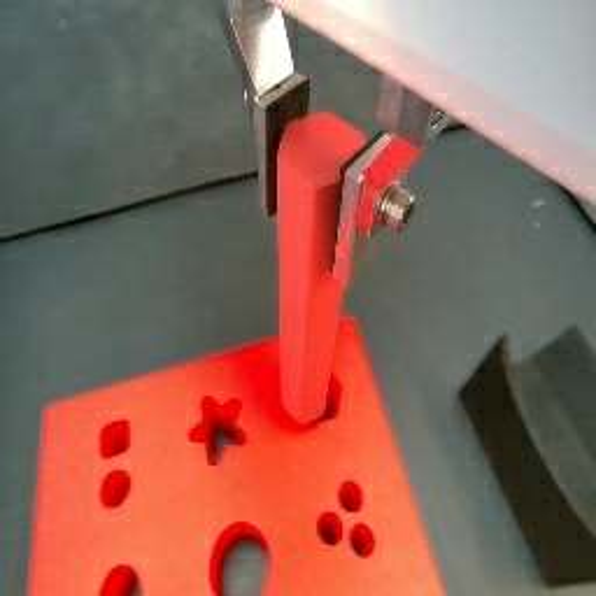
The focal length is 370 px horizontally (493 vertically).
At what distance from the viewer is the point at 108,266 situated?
0.364m

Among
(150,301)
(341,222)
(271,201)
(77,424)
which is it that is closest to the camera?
(341,222)

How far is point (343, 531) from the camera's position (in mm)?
222

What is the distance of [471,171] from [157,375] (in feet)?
1.303

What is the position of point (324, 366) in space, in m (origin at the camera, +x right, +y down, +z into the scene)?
(0.019, 0.028, 0.208)

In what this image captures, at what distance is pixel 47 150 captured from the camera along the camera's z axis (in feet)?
1.196

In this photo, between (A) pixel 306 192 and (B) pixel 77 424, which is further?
(B) pixel 77 424

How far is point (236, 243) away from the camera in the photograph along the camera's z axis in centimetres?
38.2

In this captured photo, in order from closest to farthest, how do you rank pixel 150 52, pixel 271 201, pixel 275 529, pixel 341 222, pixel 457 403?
pixel 341 222 → pixel 271 201 → pixel 275 529 → pixel 457 403 → pixel 150 52

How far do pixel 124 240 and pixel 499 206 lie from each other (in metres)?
0.417

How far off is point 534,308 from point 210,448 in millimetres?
321

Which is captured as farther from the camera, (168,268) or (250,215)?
(250,215)

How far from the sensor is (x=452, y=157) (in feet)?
1.480

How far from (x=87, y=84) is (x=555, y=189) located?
1.734 feet

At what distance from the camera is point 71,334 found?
1.083 ft

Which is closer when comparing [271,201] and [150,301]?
[271,201]

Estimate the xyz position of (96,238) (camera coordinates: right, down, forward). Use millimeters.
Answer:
(-203, -49, 379)

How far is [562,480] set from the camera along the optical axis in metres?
0.231

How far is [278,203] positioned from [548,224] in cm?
39.7

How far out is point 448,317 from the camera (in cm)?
35.0

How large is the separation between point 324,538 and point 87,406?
0.177 metres

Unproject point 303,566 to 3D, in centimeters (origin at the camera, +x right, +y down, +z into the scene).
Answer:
(0.8, 11.8, 21.3)

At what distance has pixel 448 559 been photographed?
26.0 centimetres
